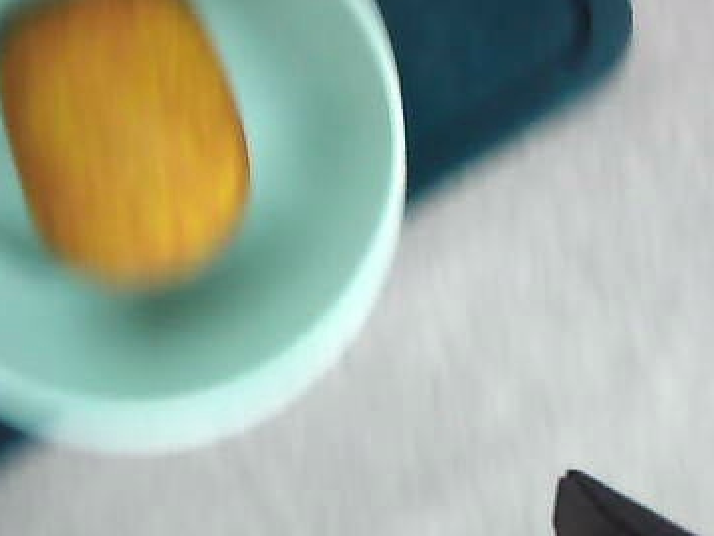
Should you shift left or right to be lined up with the orange fruit? Answer: Left
The teal bowl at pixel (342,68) sideways from the fingers: how far? Give it in centimetres. Answer: Right: 2.7cm
What's the remaining forward stroke to the teal bowl? Give it in centimetres. Answer: Approx. 11.7cm
In the camera on the hand, the orange fruit is how much up or down from the gripper center line? Give it in centimetres. Answer: Up: 3.2cm
Does the robot need to move its hand up or down, as its camera sees things, to point at the teal bowl? Answer: Up
